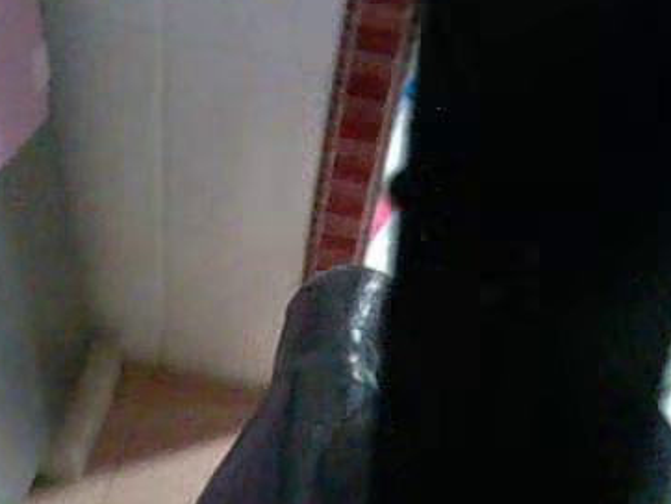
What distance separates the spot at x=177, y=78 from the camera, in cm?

about 81.9cm

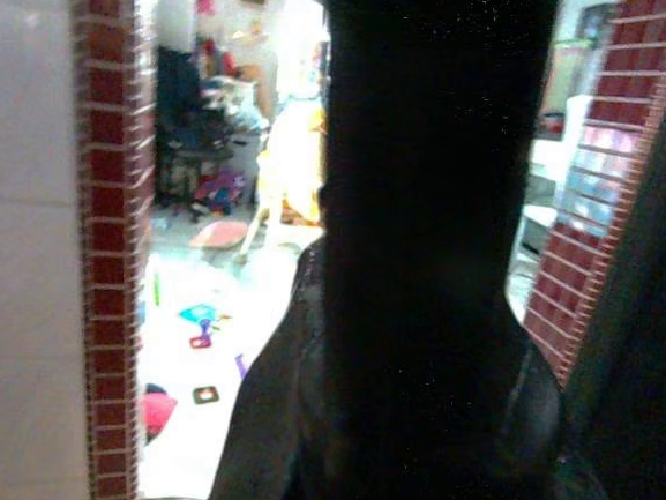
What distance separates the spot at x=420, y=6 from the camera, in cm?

about 5.0cm

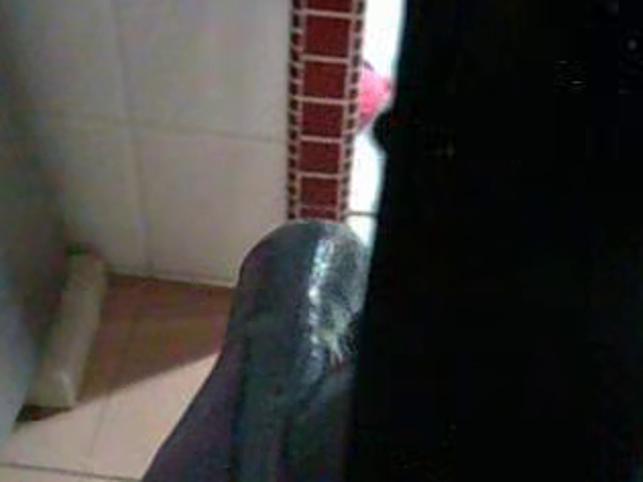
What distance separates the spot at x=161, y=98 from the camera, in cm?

about 89.9cm

